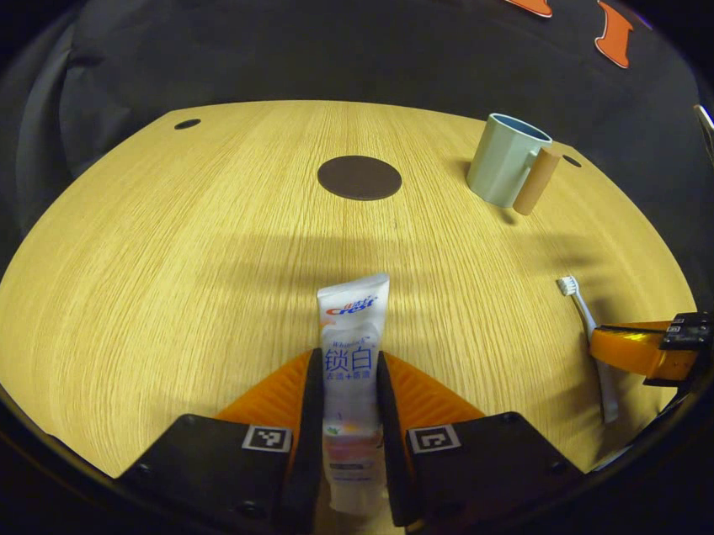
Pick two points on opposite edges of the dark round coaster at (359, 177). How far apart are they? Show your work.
True span ≈ 9.5 cm
Opposite edges: (318, 177), (401, 177)
Span in pixels = 401 - 318 = 83 px
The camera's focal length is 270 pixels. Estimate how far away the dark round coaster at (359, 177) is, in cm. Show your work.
Depth = focal length × true span / span in pixels = 270 × 9.5 / 83 = 30.9 cm
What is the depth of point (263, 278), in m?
0.191
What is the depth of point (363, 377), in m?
0.105
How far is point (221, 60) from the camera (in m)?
0.401
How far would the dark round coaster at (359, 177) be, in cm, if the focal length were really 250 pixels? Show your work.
Depth = focal length × true span / span in pixels = 250 × 9.5 / 83 = 28.6 cm
